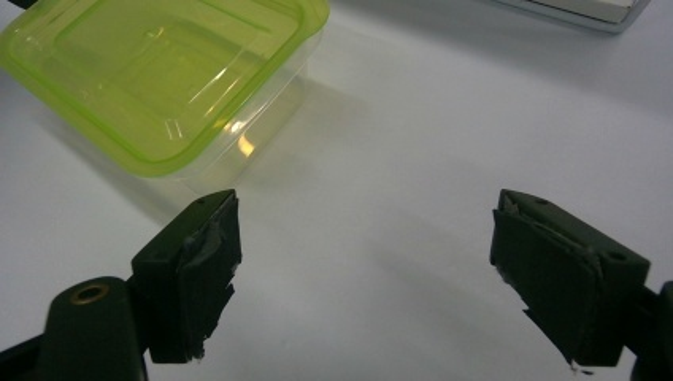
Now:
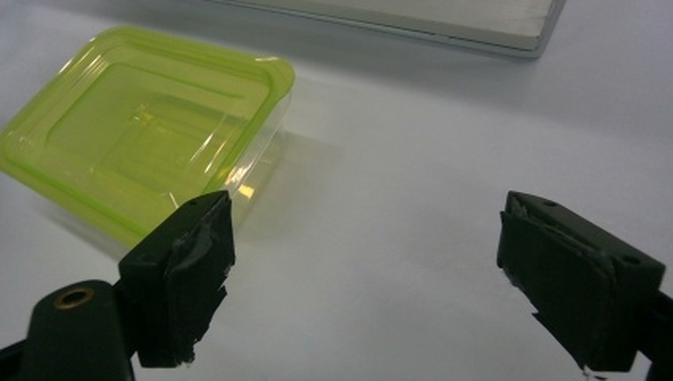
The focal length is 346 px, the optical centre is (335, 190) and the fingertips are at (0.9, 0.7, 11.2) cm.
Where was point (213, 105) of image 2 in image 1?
[232, 36]
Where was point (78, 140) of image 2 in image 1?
[88, 51]
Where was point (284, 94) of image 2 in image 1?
[314, 32]
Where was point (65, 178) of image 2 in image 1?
[72, 90]
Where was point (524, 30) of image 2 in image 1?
out of view
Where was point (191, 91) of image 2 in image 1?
[212, 17]
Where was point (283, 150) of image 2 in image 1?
[302, 96]
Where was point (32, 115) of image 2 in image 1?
[41, 14]
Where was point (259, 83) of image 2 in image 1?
[288, 17]
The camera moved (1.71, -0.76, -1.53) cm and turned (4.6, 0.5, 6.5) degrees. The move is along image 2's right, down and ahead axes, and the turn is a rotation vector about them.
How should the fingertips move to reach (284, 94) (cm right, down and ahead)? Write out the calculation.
In image 1: (314, 32)
Lens distortion: small
Without the rotation = (314, 32) rotated by (-4.6, -0.5, -6.5) degrees = (296, 68)
Disparity in y = 68 − 94 = -26 px
Pixels from centre = 68 − 190 = -122 px
Depth = (focal length × move down − pixels from centre × move ahead) / disparity = (346 × (-0.76) − (-122) × (-1.53)) / (-26) = (-262.96 − 186.66) / (-26) = -449.62 / (-26) = 17.3 cm
Right of the camera = (x − centre x) × depth / focal length = (284 − 335) × 17.3 / 346 = -2.6 cm
Down from the camera = (y − centre y) × depth / focal length = (94 − 190) × 17.3 / 346 = -4.8 cm
From the fingertips = (right, down, depth) − fingertips = (-2.6, -4.8, 17.3) − (0.9, 0.7, 11.2) = (-3.5, -5.5, 6.1) cm
Would closing now pinch that exact spot? no
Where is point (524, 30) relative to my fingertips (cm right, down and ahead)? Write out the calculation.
In image 1: out of view, so can't triangulate
Estimated depth ≈ 20.3 cm
Right of the camera = (x − centre x) × depth / focal length = (524 − 335) × 20.3 / 346 = 11.1 cm
Down from the camera = (y − centre y) × depth / focal length = (30 − 190) × 20.3 / 346 = -9.4 cm
From the fingertips = (right, down, depth) − fingertips = (11.1, -9.4, 20.3) − (0.9, 0.7, 11.2) = (10.2, -10.1, 9.1) cm
Would closing now pinch that exact spot? no
